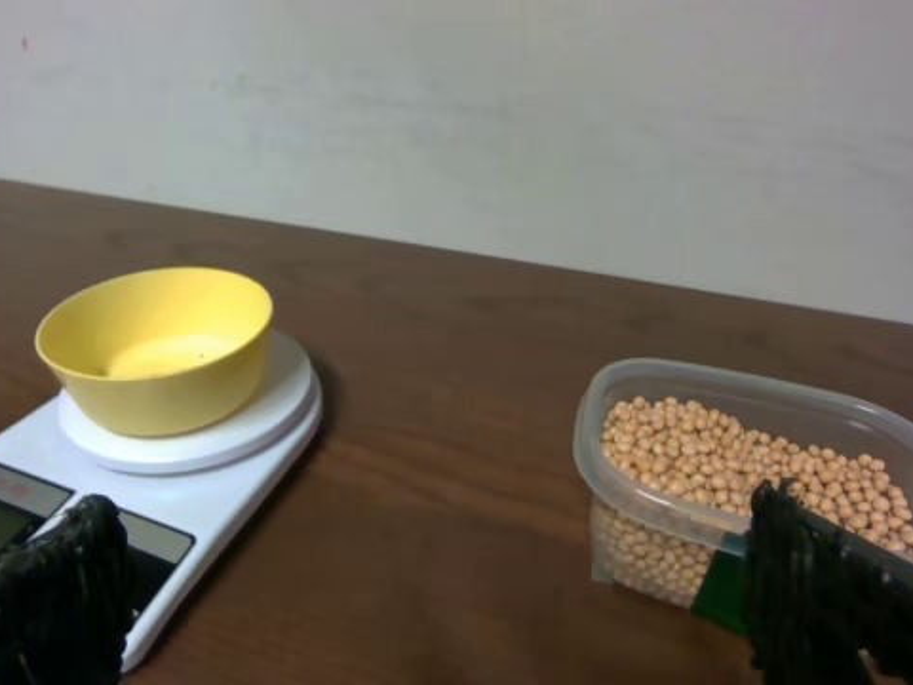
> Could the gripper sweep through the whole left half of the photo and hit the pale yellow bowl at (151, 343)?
Yes.
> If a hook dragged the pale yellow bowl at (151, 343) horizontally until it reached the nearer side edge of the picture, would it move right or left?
Left.
